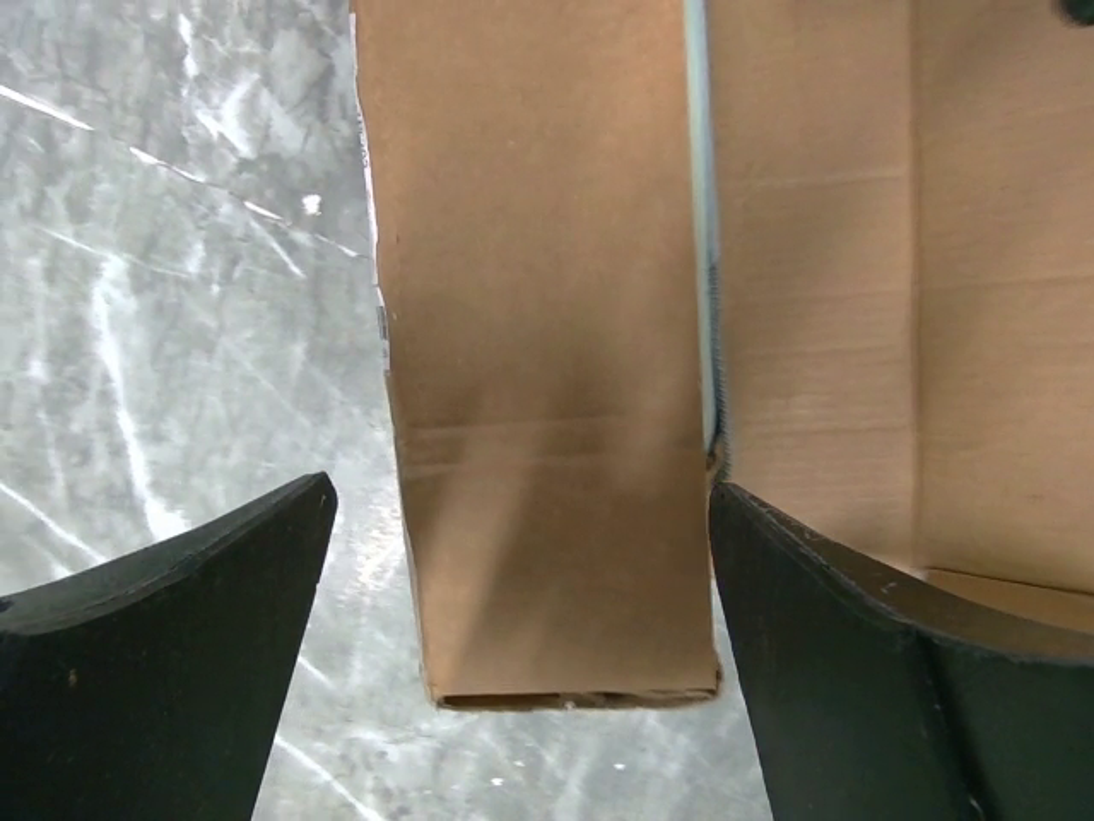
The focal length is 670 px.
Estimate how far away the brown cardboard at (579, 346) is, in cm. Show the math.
True span ≈ 6.5 cm
Endpoints: (390, 356), (696, 340)
Span in pixels = √((696 − 390)² + (356 − 340)²) = 306 px
Distance = focal length × true span ÷ span in pixels = 670 × 6.5 ÷ 306 = 14.2 cm
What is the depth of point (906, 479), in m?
0.215
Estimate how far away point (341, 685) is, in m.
0.237
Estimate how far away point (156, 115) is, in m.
0.211
